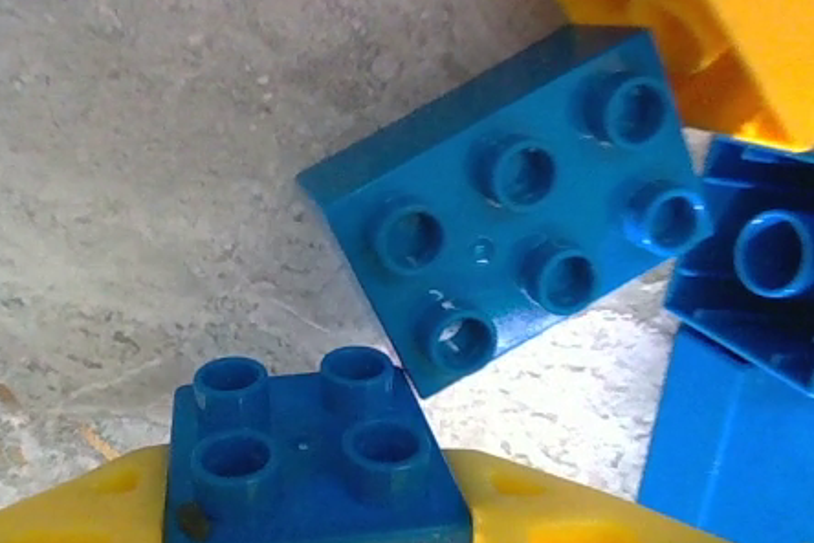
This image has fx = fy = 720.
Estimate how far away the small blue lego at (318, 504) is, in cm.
7.4
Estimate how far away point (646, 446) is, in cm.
13.3
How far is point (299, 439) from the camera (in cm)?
8.1
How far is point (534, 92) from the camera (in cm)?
9.0
